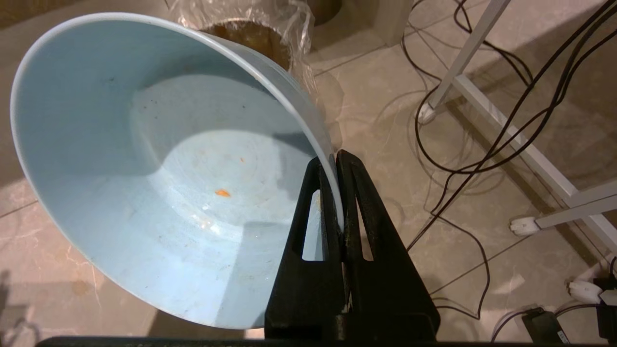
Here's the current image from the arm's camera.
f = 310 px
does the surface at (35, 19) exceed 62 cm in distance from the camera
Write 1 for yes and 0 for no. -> 1
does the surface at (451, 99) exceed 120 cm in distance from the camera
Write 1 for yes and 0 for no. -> 0
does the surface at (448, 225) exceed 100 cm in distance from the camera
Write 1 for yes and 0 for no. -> 0
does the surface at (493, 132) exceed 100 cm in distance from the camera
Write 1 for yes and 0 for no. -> 0
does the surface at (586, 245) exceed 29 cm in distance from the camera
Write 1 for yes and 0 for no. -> 1
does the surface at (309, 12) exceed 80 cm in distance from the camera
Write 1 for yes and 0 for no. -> 0
